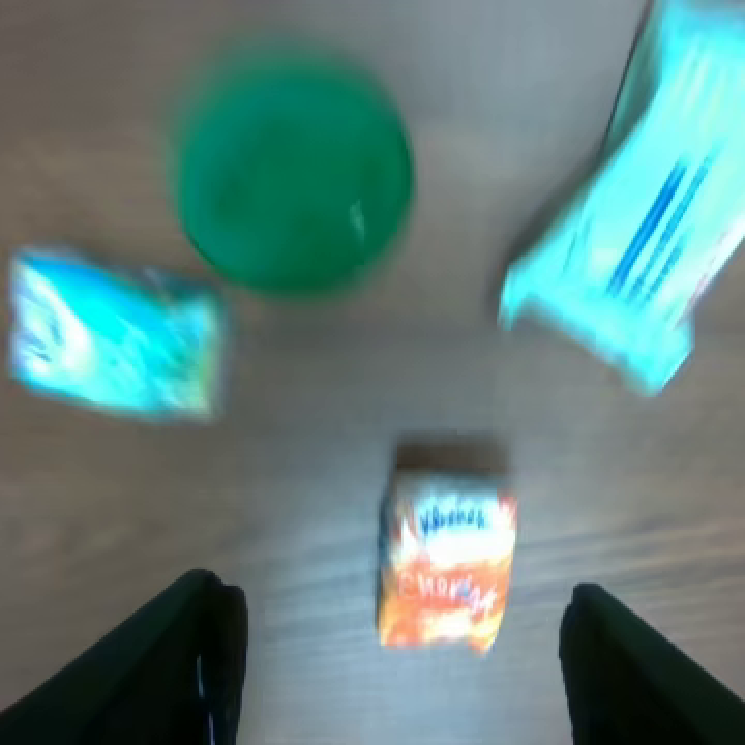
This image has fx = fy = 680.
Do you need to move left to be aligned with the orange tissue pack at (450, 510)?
No
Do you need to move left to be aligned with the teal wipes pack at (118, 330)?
Yes
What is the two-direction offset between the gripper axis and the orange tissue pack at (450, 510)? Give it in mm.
Right: 19 millimeters; down: 85 millimeters
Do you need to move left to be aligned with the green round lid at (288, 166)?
Yes
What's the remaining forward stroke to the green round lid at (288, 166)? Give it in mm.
108 millimeters
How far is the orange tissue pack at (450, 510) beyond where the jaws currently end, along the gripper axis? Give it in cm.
13.5 centimeters
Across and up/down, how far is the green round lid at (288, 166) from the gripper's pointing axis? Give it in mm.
Left: 28 millimeters; up: 44 millimeters
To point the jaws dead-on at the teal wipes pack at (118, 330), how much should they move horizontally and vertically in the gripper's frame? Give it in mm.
Left: 101 millimeters; down: 20 millimeters
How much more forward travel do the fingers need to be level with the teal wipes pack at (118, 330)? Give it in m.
0.154 meters
